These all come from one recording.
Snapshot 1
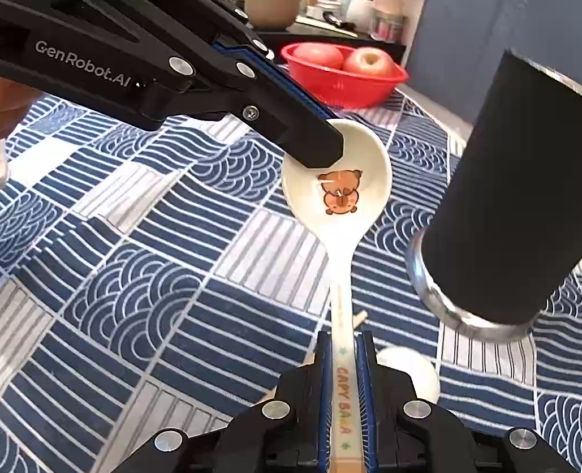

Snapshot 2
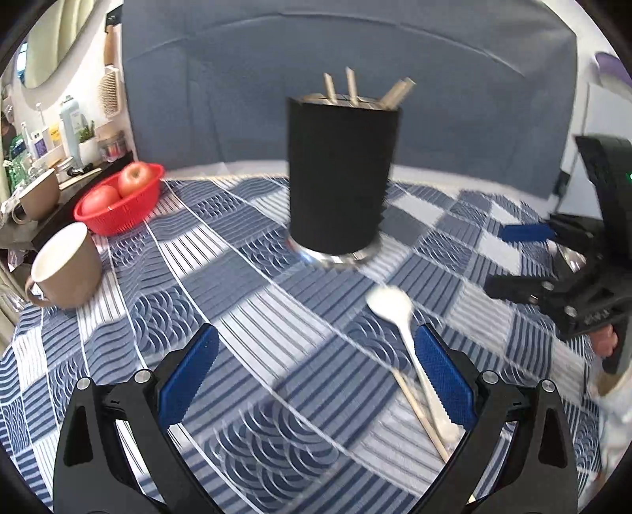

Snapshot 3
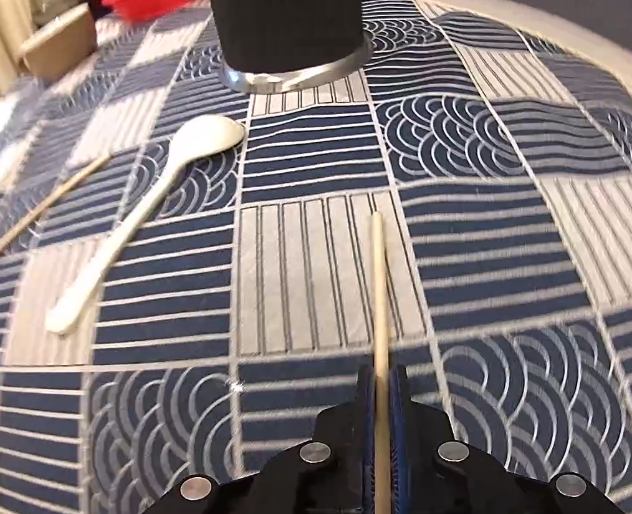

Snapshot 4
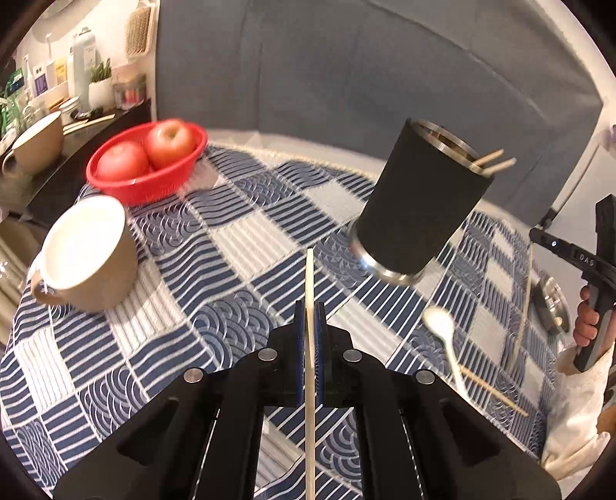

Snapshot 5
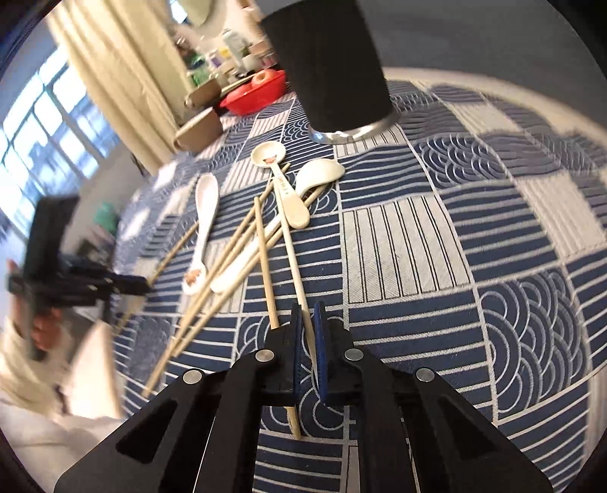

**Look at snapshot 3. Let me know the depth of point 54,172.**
around 0.241 metres

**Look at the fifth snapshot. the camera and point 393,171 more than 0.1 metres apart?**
yep

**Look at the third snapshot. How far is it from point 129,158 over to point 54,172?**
around 0.082 metres

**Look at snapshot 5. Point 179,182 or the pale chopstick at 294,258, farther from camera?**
point 179,182

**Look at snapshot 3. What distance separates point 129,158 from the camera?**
around 0.225 metres

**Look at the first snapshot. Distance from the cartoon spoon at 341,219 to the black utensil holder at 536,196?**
around 0.100 metres

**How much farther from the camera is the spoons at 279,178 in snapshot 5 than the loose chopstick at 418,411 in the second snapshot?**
0.074 metres

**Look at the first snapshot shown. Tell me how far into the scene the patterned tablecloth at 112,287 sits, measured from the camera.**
around 0.197 metres

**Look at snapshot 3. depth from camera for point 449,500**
around 0.060 metres

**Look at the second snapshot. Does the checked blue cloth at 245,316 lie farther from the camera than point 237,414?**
yep

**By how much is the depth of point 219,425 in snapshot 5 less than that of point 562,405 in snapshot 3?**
0.066 metres

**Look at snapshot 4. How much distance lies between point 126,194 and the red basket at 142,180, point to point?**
around 0.041 metres

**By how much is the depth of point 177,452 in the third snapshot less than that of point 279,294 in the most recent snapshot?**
0.030 metres

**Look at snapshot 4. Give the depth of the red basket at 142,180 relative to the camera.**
around 0.201 metres

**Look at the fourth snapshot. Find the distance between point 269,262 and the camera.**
around 0.244 metres

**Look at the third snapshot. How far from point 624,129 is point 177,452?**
around 0.308 metres

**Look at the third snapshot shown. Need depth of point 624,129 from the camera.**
around 0.186 metres

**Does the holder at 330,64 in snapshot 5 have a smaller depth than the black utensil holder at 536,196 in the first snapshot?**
nope

